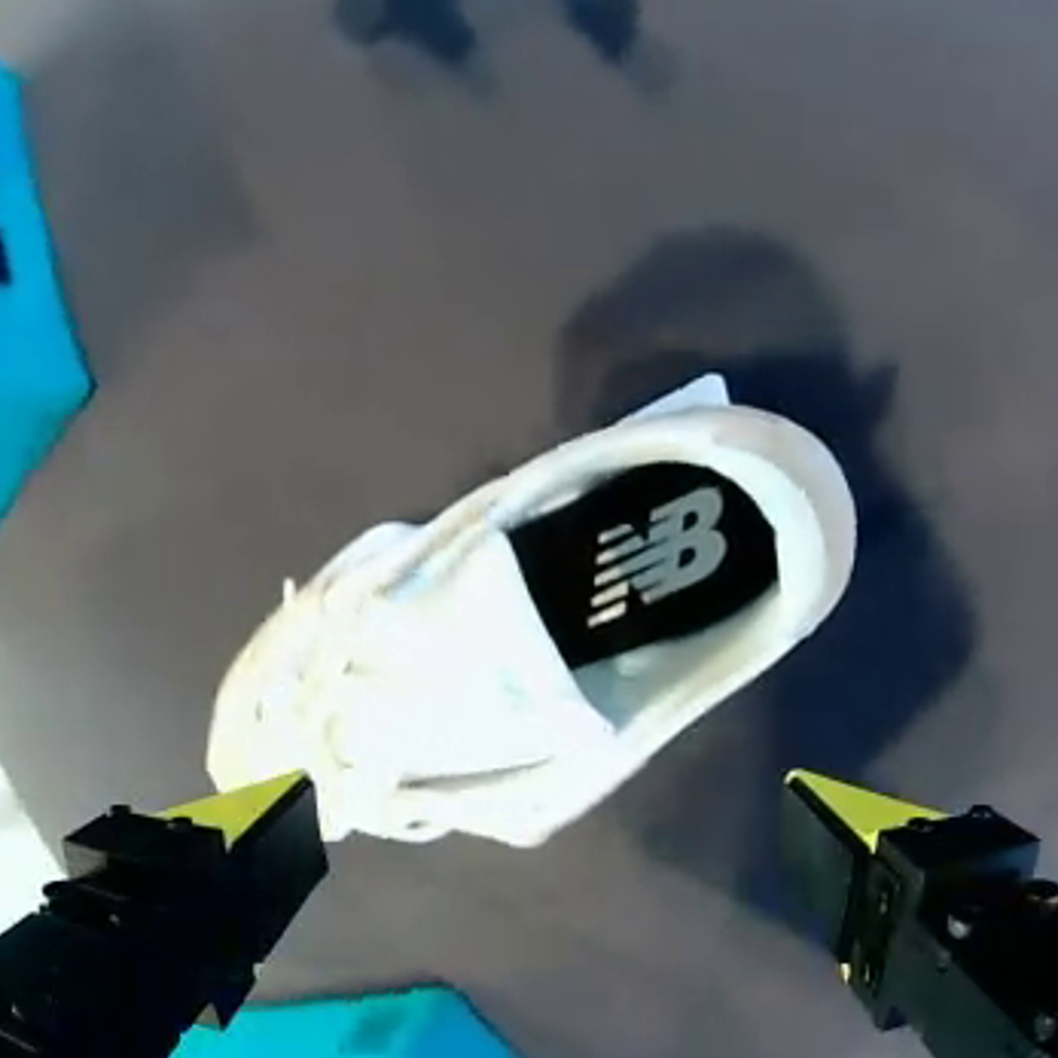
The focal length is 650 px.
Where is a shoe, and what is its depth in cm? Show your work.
Pixel: (486, 663)
Opposite edges: (445, 510), (633, 773)
Span in the image = √((633 − 445)² + (773 − 510)²) = 323 px
True span ≈ 9.2 cm
Depth = focal length × true span ÷ span in the image = 650 × 9.2 ÷ 323 = 18.5 cm
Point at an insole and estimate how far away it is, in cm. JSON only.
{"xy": [663, 547], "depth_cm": 21.8}
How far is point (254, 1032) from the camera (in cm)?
31.5
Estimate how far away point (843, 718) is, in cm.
25.6
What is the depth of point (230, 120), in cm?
26.4
